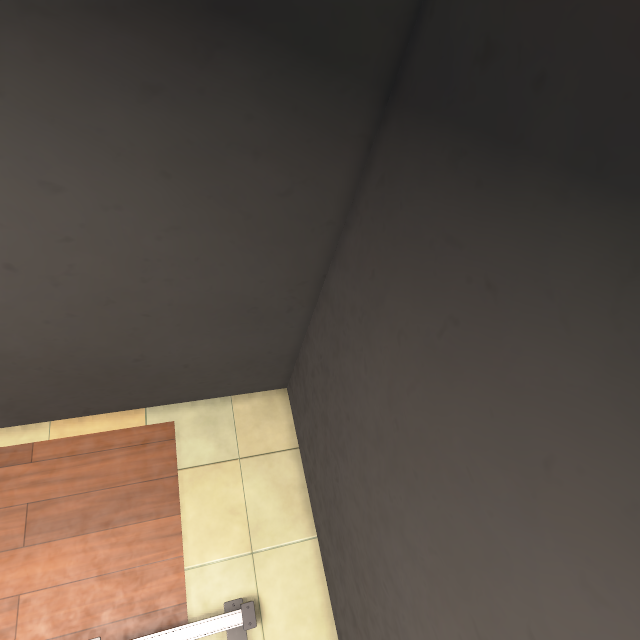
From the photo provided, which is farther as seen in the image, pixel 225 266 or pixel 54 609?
pixel 54 609

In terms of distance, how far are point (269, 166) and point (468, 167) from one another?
389mm

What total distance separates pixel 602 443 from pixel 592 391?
49 mm

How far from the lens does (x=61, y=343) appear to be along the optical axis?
1147mm

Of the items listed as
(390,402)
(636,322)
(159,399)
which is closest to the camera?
(636,322)

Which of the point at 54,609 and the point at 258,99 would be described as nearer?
the point at 258,99

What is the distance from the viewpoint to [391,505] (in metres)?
0.888

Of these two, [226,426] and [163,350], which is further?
[226,426]

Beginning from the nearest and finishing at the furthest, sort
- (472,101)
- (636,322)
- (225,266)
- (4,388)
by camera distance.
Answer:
(636,322)
(472,101)
(225,266)
(4,388)

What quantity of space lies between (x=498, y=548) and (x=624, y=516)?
21.9cm

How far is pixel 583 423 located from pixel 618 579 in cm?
14.4

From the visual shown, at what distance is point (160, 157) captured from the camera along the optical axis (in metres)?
0.737

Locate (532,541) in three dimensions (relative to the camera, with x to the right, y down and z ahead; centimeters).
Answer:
(24.9, 26.0, 50.8)

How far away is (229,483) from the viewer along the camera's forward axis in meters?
1.564

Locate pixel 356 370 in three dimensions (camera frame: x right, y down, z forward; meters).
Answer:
(0.085, 0.118, 1.008)

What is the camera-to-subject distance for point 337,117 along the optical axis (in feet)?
2.458

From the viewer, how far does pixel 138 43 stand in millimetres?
582

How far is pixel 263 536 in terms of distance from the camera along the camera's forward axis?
1497 millimetres

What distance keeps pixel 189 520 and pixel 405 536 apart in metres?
0.924

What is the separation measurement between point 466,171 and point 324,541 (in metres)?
1.290

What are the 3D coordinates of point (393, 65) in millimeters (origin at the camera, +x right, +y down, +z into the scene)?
(117, -406, 691)

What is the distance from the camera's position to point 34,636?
4.072ft

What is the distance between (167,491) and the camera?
1505 mm
